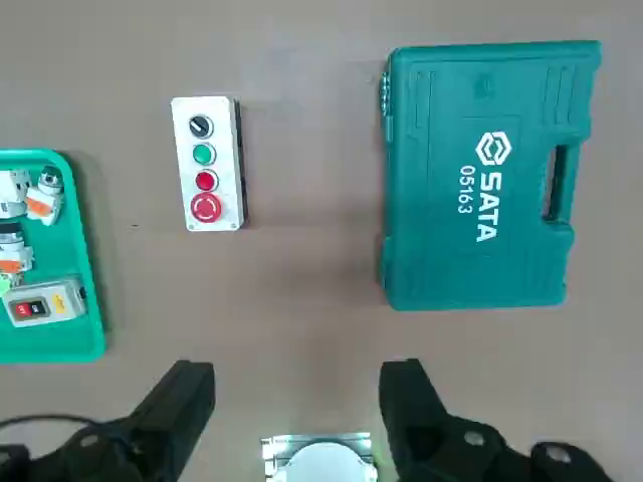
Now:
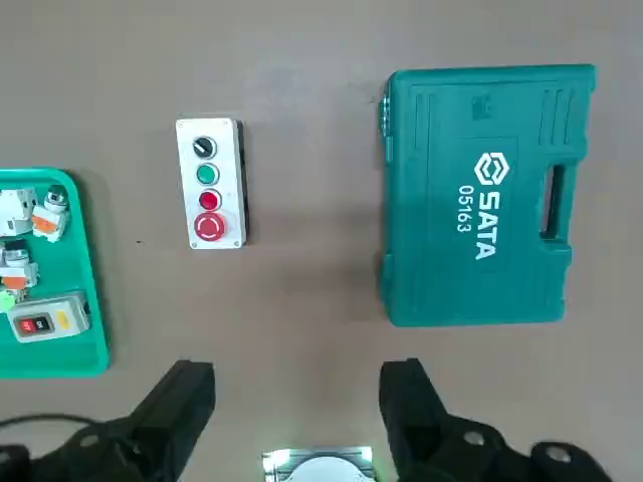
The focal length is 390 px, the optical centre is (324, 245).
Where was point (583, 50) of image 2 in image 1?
[588, 28]
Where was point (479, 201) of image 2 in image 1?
[481, 181]
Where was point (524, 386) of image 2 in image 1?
[525, 372]
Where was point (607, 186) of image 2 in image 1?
[610, 168]
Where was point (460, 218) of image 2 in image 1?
[461, 199]
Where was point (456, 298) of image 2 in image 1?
[457, 281]
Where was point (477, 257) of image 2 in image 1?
[478, 239]
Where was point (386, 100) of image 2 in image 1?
[386, 79]
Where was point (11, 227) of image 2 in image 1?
[5, 209]
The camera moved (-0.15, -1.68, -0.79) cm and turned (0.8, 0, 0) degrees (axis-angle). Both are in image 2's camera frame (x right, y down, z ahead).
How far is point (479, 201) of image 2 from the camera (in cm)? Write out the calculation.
Match in image 1: (481, 181)
Lens distortion: small
Without the rotation = (481, 181) rotated by (-0.8, 0, 0) degrees = (481, 187)
Disparity in y = 187 − 201 = -14 px
Pixels from centre = 187 − 245 = -58 px
Depth = (focal length × move down − pixels from centre × move ahead) / disparity = (390 × (-1.68) − (-58) × (-0.79)) / (-14) = (-655.2 − 45.82) / (-14) = -701.02 / (-14) = 50.1 cm
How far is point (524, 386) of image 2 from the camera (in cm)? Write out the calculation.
Match in image 1: (525, 372)
Lens distortion: small
Without the rotation = (525, 372) rotated by (-0.8, 0, 0) degrees = (526, 378)
Disparity in y = 378 − 386 = -8 px, too small to triangulate
Estimated depth ≈ 66.7 cm
